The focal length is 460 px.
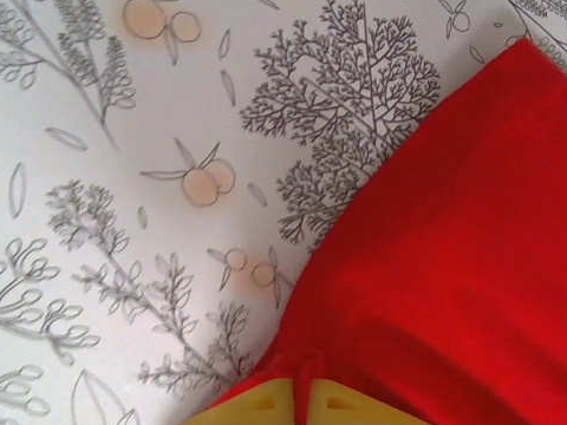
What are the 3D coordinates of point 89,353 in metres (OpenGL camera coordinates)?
(-0.054, -0.039, -0.125)

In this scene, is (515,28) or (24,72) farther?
(515,28)

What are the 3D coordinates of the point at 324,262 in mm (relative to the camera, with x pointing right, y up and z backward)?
(12, -15, -133)

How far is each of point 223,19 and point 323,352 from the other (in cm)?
9.8

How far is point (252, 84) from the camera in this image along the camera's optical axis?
0.433 feet

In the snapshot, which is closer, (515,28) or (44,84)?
(44,84)

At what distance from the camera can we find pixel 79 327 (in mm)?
125

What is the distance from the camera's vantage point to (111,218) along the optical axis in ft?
0.414

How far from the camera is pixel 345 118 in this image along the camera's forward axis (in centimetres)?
13.6

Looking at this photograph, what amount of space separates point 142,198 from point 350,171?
60 millimetres

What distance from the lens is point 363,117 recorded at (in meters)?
0.137

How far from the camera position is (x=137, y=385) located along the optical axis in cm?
12.7

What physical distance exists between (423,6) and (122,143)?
97 mm

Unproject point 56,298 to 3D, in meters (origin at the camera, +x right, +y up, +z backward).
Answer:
(-0.062, -0.023, -0.124)

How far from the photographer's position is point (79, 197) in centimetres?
12.5

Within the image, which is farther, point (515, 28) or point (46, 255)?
point (515, 28)

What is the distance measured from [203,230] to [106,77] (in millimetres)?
49

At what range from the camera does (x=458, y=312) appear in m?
0.134

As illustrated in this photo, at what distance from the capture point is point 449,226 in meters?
0.134

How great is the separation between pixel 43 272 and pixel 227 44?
8.0 centimetres
